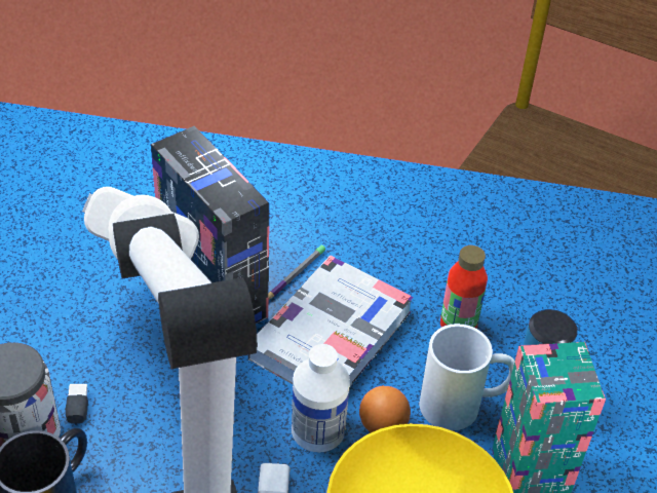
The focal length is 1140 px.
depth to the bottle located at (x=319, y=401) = 1.21 m.
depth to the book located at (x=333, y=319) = 1.38 m.
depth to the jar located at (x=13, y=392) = 1.17 m.
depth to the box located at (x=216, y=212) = 1.26 m.
